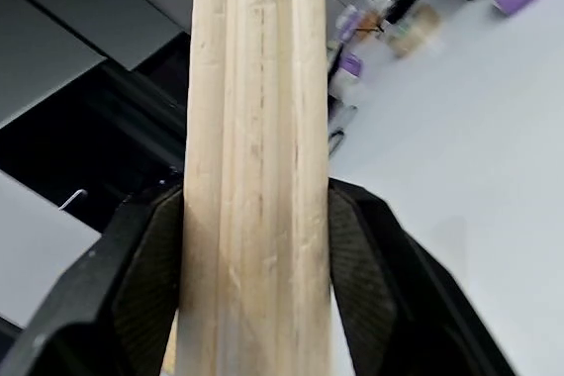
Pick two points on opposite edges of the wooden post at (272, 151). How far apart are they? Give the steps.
Physical size ≈ 4.1 cm
Endpoints: (187, 151), (327, 151)
Apparent size = 327 - 187 = 140 px
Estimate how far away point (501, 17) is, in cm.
47.6
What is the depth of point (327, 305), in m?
0.08
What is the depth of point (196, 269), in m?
0.08
